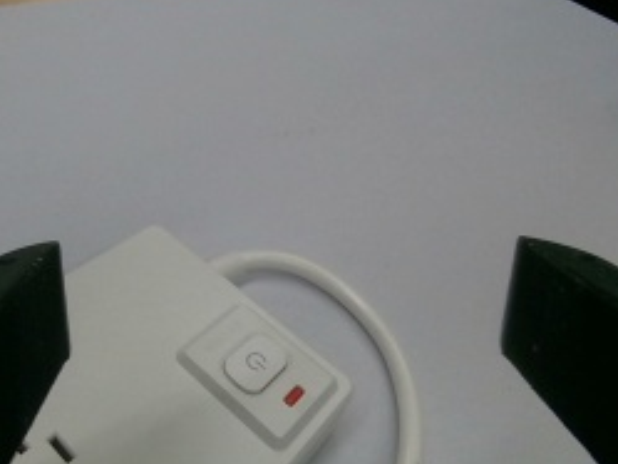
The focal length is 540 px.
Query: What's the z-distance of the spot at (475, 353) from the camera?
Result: 20.9 cm.
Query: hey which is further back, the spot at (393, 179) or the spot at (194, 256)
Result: The spot at (393, 179).
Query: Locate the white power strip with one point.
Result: (174, 410)
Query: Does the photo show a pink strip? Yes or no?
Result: No.
